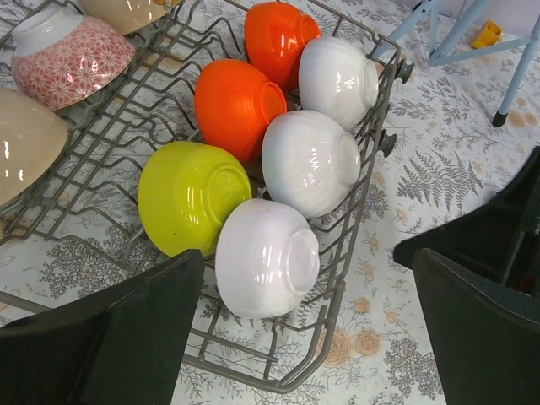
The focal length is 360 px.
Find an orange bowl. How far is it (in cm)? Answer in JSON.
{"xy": [280, 29], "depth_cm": 41.0}
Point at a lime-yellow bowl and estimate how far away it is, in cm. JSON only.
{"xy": [196, 187], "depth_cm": 29.8}
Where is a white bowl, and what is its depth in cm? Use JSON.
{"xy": [310, 149], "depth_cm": 34.2}
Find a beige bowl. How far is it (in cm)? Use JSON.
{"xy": [12, 135], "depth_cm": 27.4}
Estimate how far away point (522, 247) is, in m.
0.212
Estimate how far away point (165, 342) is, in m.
0.110
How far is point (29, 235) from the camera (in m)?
0.327
